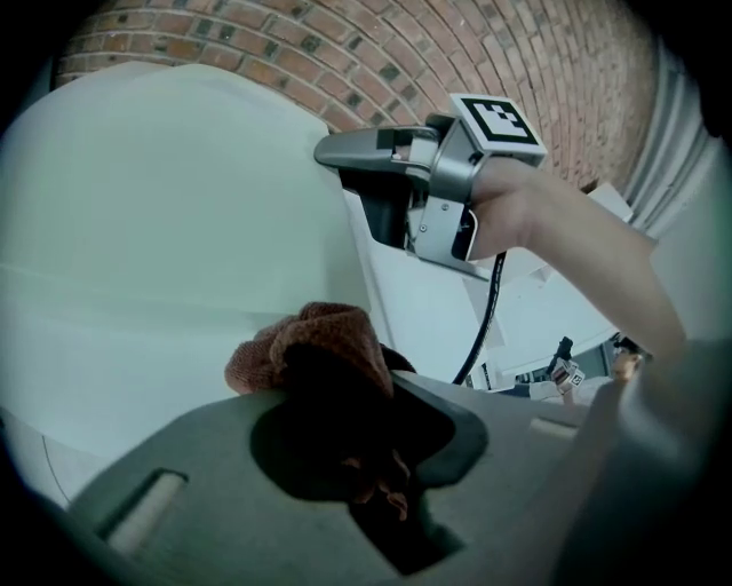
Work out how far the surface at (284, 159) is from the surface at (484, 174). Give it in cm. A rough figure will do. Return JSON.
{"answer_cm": 16}

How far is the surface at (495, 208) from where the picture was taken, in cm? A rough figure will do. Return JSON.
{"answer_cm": 10}

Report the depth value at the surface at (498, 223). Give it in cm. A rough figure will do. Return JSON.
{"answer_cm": 10}

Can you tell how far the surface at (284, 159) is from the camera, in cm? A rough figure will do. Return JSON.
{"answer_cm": 12}

